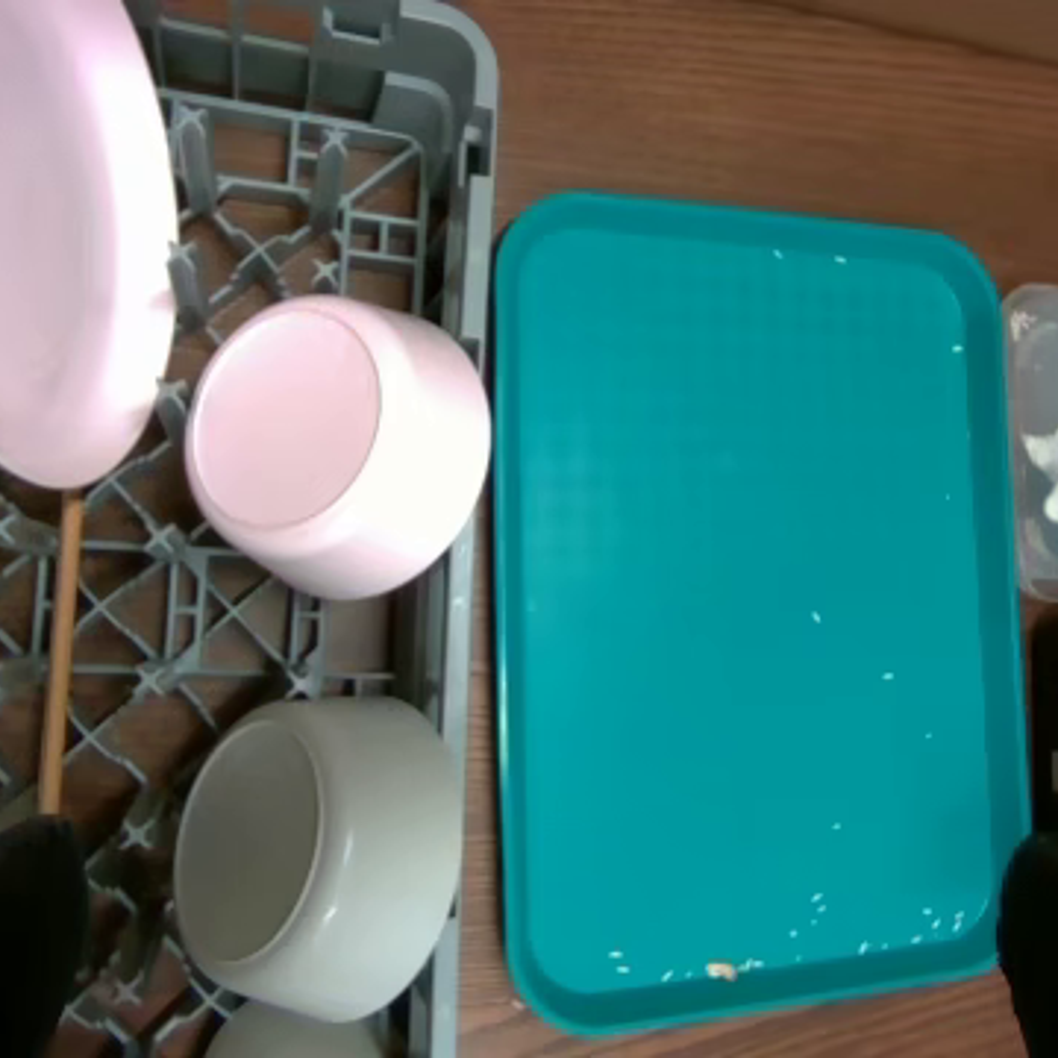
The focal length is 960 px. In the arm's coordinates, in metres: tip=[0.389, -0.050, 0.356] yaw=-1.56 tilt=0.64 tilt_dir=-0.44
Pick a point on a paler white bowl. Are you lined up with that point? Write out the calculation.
Paler white bowl: at (310, 865)
Where the gripper would land, going straight down: (315, 698)
Error right in the image: about -0.003 m
Error up in the image: about -0.050 m
Image right, in the arm's axes = (cos(yaw), sin(yaw)) = (cos(-1.56), sin(-1.56)) = (0.011, -1.000)
Image up, in the arm's axes = (-sin(yaw), cos(yaw)) = (1.000, 0.011)
Move = error right * image right + error up * image up = -0.003 * (0.011, -1.000) + (-0.050) * (1.000, 0.011) = (-0.050, 0.002) m
New position = tip + move = (0.389, -0.050) + (-0.050, 0.002) = (0.339, -0.048) m
Length of the move = sqrt((-0.050)^2 + 0.002^2) = 0.050 m
Lined up (within 0.02 m)? 0.050 >= 0.02, so no
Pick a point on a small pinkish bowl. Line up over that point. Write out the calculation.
Small pinkish bowl: at (339, 442)
Where the gripper would land, going straight down: (315, 698)
Error right in the image: about 0.003 m
Error up in the image: about 0.090 m
Image right, in the arm's axes = (cos(yaw), sin(yaw)) = (cos(-1.56), sin(-1.56)) = (0.011, -1.000)
Image up, in the arm's axes = (-sin(yaw), cos(yaw)) = (1.000, 0.011)
Move = error right * image right + error up * image up = 0.003 * (0.011, -1.000) + 0.090 * (1.000, 0.011) = (0.090, -0.002) m
New position = tip + move = (0.389, -0.050) + (0.090, -0.002) = (0.479, -0.052) m
Length of the move = sqrt(0.090^2 + (-0.002)^2) = 0.090 m
Lined up before moving (within 0.02 m)? 0.090 >= 0.02, so no
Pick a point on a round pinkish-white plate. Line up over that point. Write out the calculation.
Round pinkish-white plate: at (1, 239)
Where the gripper would land, going straight down: (315, 698)
Error right in the image: about -0.108 m
Error up in the image: about 0.152 m
Image right, in the arm's axes = (cos(yaw), sin(yaw)) = (cos(-1.56), sin(-1.56)) = (0.011, -1.000)
Image up, in the arm's axes = (-sin(yaw), cos(yaw)) = (1.000, 0.011)
Move = error right * image right + error up * image up = -0.108 * (0.011, -1.000) + 0.152 * (1.000, 0.011) = (0.151, 0.110) m
New position = tip + move = (0.389, -0.050) + (0.151, 0.110) = (0.540, 0.060) m
Length of the move = sqrt(0.151^2 + 0.110^2) = 0.187 m
Lined up before moving (within 0.02 m)? 0.187 >= 0.02, so no
